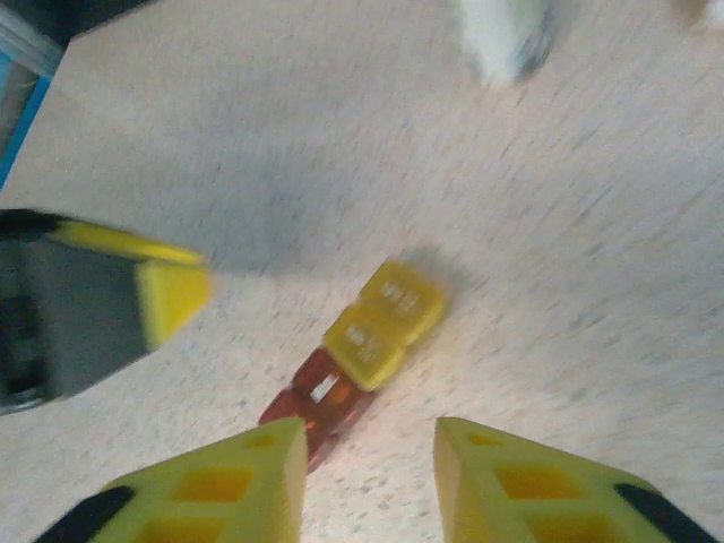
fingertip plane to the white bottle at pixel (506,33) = 19.3 cm
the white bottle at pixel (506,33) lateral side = right
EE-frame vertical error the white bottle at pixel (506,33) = 8.4 cm up
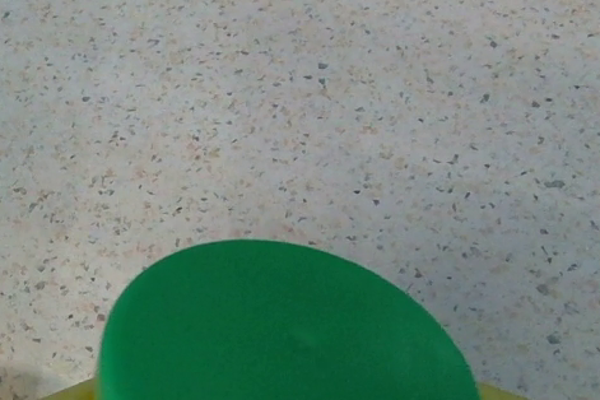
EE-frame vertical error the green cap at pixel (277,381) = 3.6 cm up
